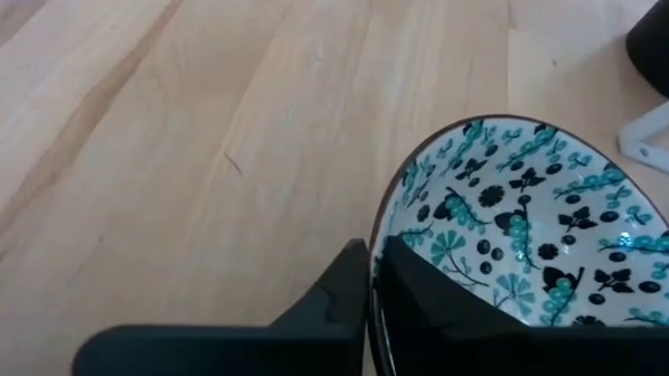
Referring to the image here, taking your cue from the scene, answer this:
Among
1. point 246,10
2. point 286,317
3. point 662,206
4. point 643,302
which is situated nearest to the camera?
point 286,317

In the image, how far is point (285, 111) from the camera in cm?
17.0

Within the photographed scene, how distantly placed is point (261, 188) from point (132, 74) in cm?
7.6

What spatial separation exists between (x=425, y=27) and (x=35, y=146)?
0.694 feet

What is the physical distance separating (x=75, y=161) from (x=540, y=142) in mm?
174

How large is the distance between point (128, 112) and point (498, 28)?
0.778 feet

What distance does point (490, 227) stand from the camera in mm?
147

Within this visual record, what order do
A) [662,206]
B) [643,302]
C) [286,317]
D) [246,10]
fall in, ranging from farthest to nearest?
[662,206] > [246,10] > [643,302] > [286,317]

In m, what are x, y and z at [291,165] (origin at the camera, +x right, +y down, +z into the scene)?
(-0.019, -0.010, 0.158)

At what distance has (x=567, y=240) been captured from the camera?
0.144m

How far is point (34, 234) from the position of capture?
0.392ft

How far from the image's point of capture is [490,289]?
0.471 ft

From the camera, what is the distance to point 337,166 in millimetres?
165

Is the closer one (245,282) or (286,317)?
(286,317)

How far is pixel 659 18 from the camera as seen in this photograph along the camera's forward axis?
259mm

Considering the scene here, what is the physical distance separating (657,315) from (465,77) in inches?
5.83

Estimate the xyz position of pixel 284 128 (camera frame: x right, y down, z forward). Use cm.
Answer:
(-2.3, -2.7, 16.6)

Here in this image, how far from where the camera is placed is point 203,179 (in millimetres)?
144

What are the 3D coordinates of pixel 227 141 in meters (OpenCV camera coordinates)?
(-0.046, -0.020, 0.154)

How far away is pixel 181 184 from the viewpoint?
0.141 m

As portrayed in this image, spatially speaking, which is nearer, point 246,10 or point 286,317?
point 286,317

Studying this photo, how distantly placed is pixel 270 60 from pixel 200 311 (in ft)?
0.397

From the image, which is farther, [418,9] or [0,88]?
[418,9]
